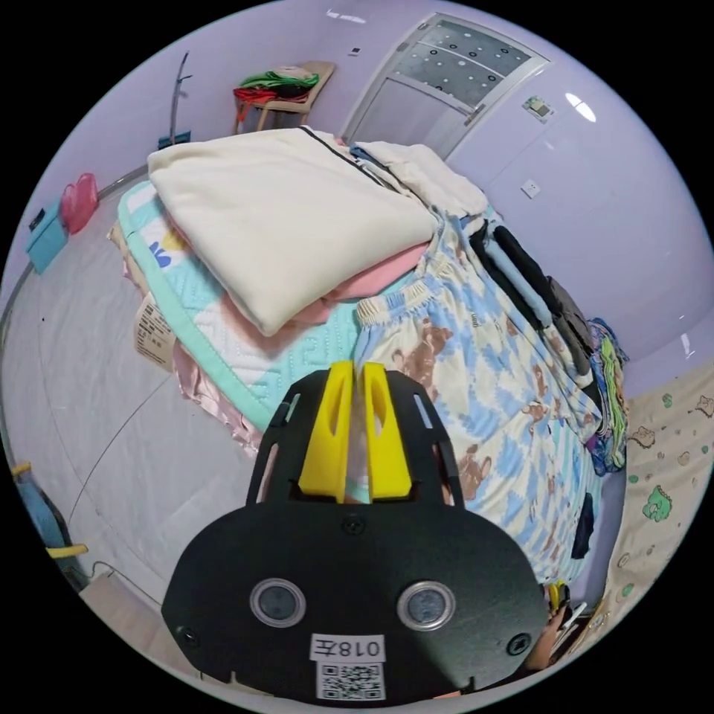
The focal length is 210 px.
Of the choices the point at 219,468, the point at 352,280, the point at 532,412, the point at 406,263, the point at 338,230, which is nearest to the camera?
the point at 338,230

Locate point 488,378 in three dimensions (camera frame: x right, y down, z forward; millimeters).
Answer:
(238, 30, 347)

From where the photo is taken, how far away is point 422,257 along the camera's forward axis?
0.33 meters

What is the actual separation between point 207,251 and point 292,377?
148 millimetres

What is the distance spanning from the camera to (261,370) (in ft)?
0.67

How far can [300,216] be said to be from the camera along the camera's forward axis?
0.17m

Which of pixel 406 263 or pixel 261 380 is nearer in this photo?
pixel 261 380

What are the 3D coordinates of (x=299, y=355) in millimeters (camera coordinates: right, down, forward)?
(-67, -8, 222)

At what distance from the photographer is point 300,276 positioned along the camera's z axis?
156 mm

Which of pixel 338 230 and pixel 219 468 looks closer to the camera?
pixel 338 230

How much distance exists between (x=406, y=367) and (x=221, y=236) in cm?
23.2

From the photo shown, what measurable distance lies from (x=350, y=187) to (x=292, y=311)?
0.671 feet

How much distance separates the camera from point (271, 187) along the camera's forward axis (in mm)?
164

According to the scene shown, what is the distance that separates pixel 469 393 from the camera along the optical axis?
0.963ft

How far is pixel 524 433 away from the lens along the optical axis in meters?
0.36

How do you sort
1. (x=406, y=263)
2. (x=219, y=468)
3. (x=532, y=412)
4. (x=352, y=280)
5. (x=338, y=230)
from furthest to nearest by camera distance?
1. (x=219, y=468)
2. (x=532, y=412)
3. (x=406, y=263)
4. (x=352, y=280)
5. (x=338, y=230)

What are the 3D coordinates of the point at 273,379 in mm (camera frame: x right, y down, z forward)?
(-92, 17, 207)

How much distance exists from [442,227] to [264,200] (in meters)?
0.36

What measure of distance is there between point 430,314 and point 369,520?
10.99 inches

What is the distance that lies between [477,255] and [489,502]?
2.266 feet

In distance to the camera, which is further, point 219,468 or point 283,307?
point 219,468

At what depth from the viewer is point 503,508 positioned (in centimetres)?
27.3

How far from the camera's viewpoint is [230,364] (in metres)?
0.19
